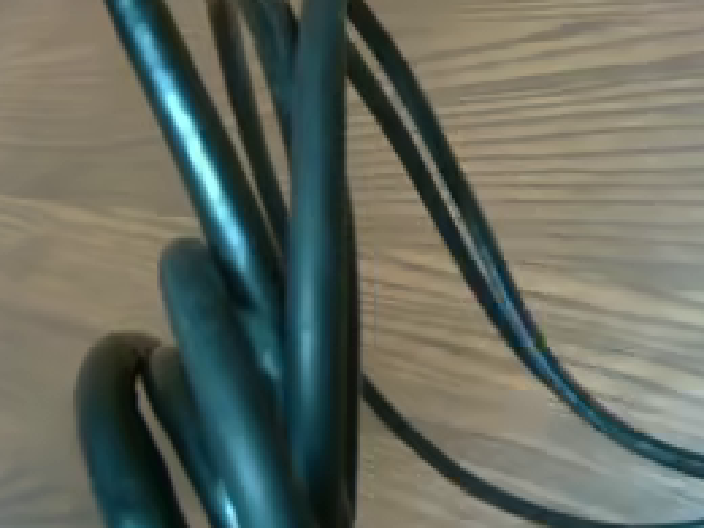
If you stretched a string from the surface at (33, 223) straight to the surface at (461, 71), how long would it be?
around 314 mm
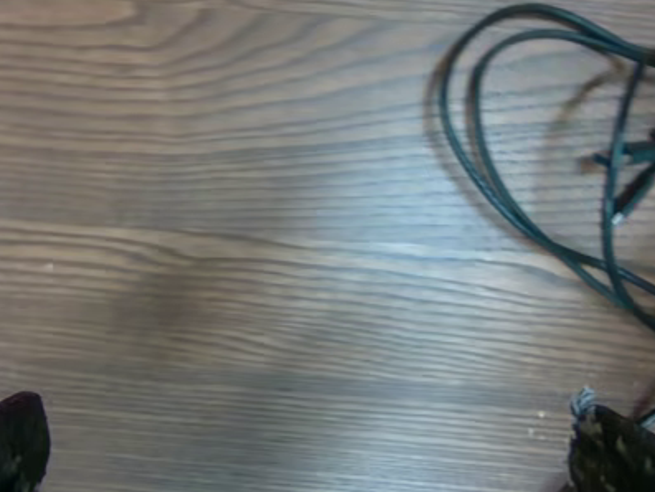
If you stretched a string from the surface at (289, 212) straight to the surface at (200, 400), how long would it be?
around 110 mm
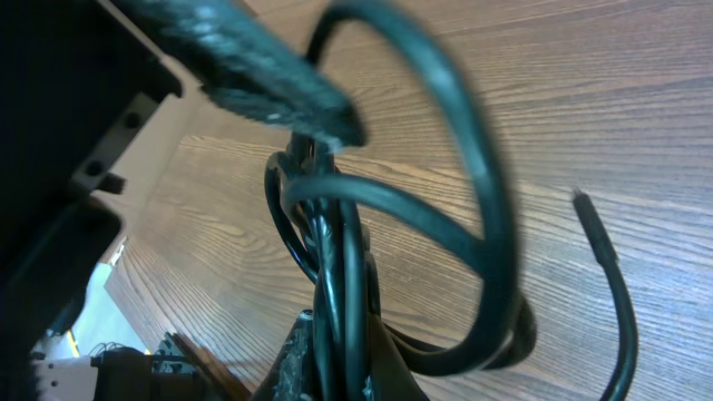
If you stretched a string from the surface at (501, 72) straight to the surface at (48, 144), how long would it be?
around 446 mm
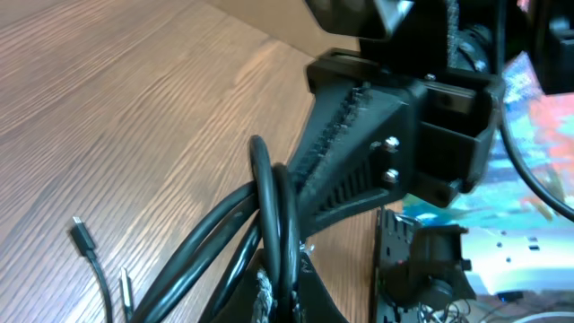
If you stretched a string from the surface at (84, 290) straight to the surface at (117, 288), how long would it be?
around 33 mm
